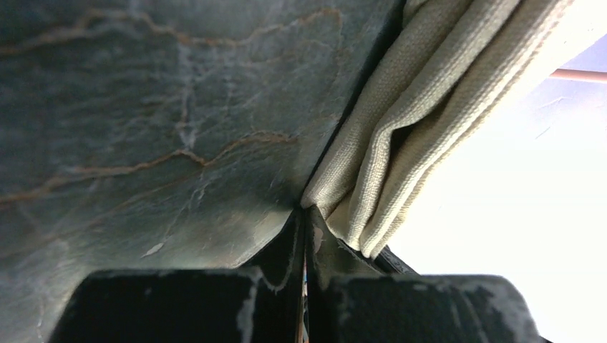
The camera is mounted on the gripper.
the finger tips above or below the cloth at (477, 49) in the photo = below
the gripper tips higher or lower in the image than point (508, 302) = higher
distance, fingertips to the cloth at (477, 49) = 10 cm
